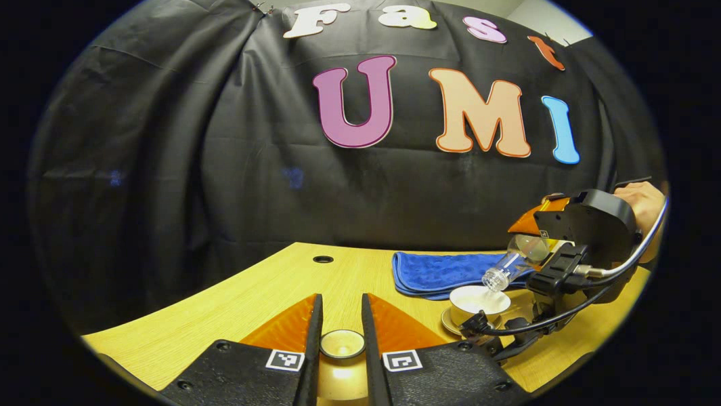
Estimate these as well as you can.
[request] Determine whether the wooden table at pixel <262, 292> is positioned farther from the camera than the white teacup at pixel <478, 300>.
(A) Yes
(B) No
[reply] A
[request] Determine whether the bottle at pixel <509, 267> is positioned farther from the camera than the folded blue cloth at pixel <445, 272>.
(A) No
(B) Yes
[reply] A
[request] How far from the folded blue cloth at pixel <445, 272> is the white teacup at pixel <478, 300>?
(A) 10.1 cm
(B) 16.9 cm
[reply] B
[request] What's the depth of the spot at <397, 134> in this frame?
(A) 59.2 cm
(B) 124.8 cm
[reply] A
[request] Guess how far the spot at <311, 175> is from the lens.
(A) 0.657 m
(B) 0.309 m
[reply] A
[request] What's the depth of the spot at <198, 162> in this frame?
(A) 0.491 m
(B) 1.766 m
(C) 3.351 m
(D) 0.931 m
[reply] A
